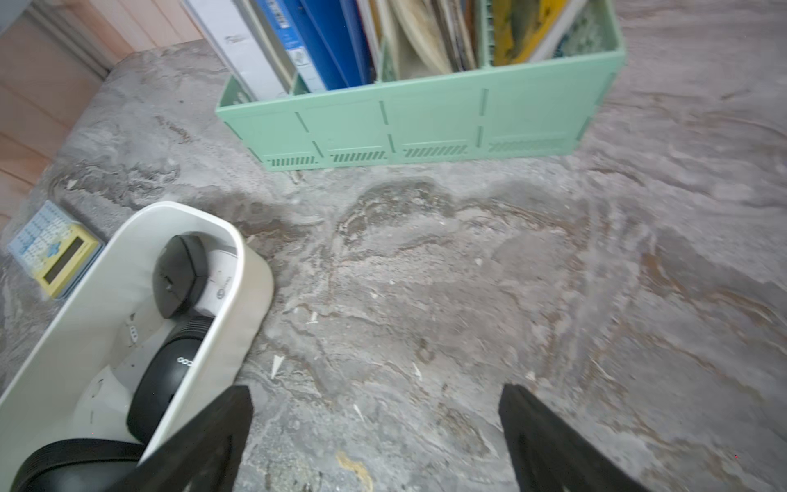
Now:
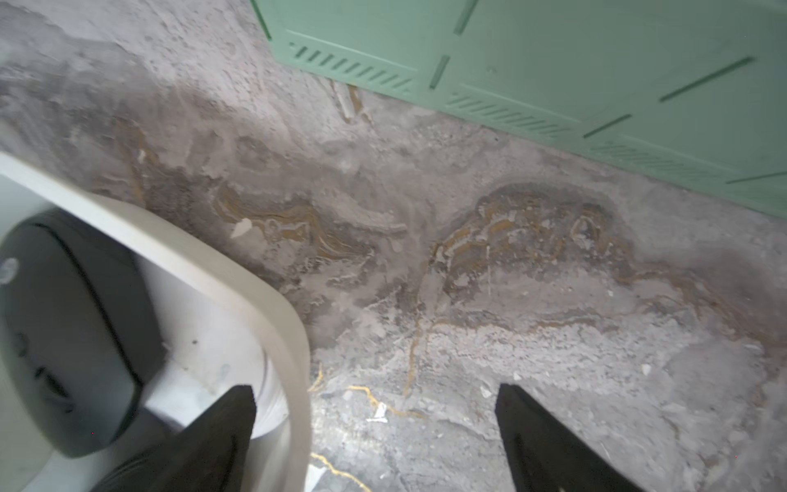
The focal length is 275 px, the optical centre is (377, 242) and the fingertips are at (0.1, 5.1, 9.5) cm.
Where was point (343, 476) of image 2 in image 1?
[293, 360]
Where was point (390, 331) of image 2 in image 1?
[317, 271]
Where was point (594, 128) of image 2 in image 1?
[389, 146]
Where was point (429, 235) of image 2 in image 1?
[335, 219]
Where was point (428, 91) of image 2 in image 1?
[323, 159]
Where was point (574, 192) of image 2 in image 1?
[409, 180]
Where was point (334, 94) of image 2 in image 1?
[290, 175]
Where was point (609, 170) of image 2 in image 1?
[426, 164]
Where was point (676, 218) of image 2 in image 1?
[474, 175]
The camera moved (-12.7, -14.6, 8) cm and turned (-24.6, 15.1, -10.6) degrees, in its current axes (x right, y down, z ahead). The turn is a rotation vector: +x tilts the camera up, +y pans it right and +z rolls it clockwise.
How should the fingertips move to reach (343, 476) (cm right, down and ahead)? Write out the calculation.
In image 1: (293, 360)
Lens distortion: small
Without the rotation = (293, 360) rotated by (24.6, -15.1, 10.6) degrees = (203, 217)
Disparity in y = 217 - 476 = -259 px
Pixels from centre = 217 - 242 = -25 px
Depth = (focal length · move down - pixels from centre · move ahead) / disparity = (275 · (-14.6) - (-25) · 8) / (-259) = (-4015 - (-200)) / (-259) = -3815 / (-259) = 14.7 cm
Right of the camera ≈ -1.8 cm
Down from the camera ≈ 11.7 cm
Offset = (right, down, depth) - fingertips = (-1.8, 11.7, 14.7) - (0.1, 5.1, 9.5) = (-1.9, 6.6, 5.2) cm
Between the fingers? no
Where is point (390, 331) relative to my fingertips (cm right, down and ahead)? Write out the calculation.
In image 1: (317, 271)
Lens distortion: small
Without the rotation = (317, 271) rotated by (24.6, -15.1, 10.6) degrees = (234, 124)
Disparity in y = 124 - 331 = -207 px
Pixels from centre = 124 - 242 = -118 px
Depth = (focal length · move down - pixels from centre · move ahead) / disparity = (275 · (-14.6) - (-118) · 8) / (-207) = (-4015 - (-944)) / (-207) = -3071 / (-207) = 14.8 cm
Right of the camera ≈ 0.7 cm
Down from the camera ≈ 4.5 cm
Offset = (right, down, depth) - fingertips = (0.7, 4.5, 14.8) - (0.1, 5.1, 9.5) = (0.6, -0.6, 5.3) cm
Between the fingers? no
